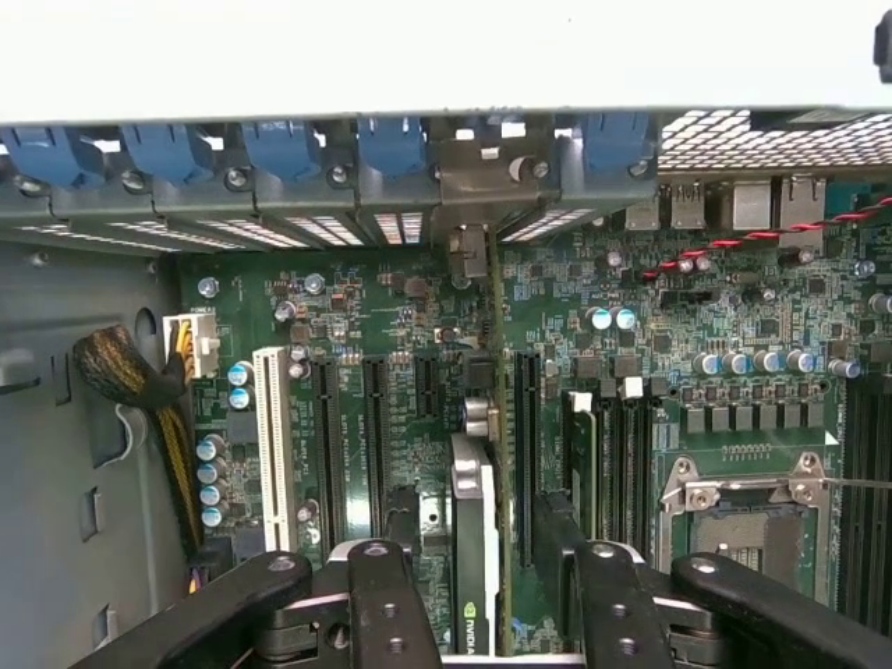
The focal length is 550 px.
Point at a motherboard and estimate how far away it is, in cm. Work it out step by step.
Position in the image: (666, 382)
Edges: (199, 469), (851, 409)
Size in the image = sqrt((851 - 199)**2 + (469 - 409)**2) = 655 px
Real size ~ 27.5 cm
Distance = focal length * real size / size in the image = 550 * 27.5 / 655 = 23.1 cm
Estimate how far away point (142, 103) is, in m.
0.07
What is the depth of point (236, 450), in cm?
22.3
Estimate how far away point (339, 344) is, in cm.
22.2
